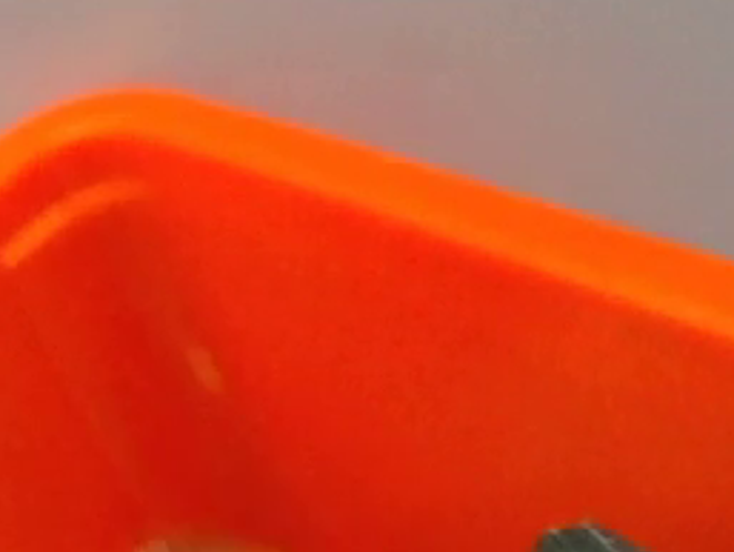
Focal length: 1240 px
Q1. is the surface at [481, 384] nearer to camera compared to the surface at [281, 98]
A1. Yes.

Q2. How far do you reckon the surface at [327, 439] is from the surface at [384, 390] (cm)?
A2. 5

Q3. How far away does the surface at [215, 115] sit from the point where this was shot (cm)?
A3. 34

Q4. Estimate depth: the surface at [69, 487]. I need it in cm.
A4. 38

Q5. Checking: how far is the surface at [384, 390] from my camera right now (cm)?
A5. 35

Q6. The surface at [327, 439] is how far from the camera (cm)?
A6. 39

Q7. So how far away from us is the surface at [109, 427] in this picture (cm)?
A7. 39

